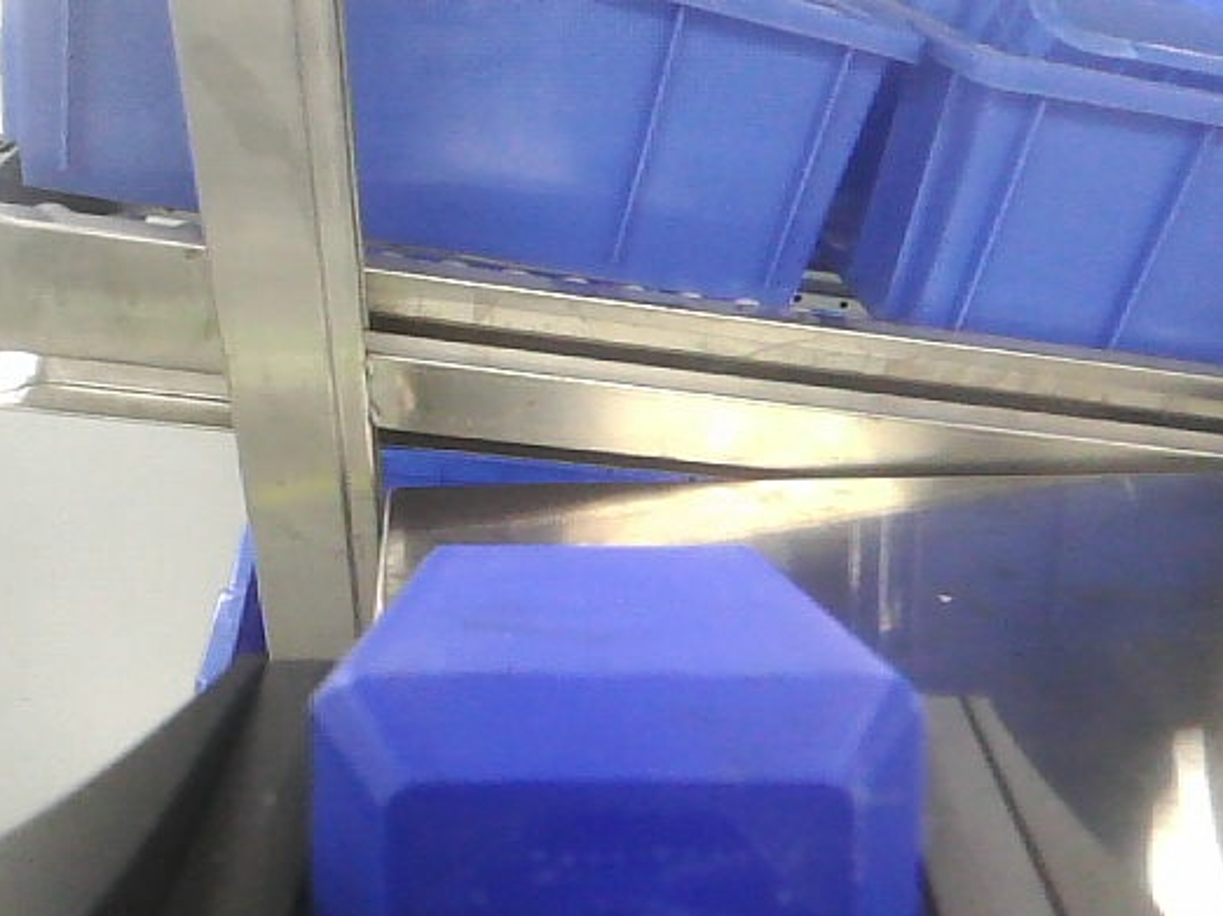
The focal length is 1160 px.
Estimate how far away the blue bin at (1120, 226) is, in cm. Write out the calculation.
Actual size ≈ 14.8 cm
Opposite edges: (1094, 346), (1152, 81)
Apparent size = sqrt((1152 - 1094)^2 + (346 - 81)^2) = 271 px
Distance = focal length * actual size / apparent size = 1160 * 14.8 / 271 = 63.4 cm
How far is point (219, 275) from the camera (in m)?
0.503
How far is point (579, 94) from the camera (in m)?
0.606
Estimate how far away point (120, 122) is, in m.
0.580
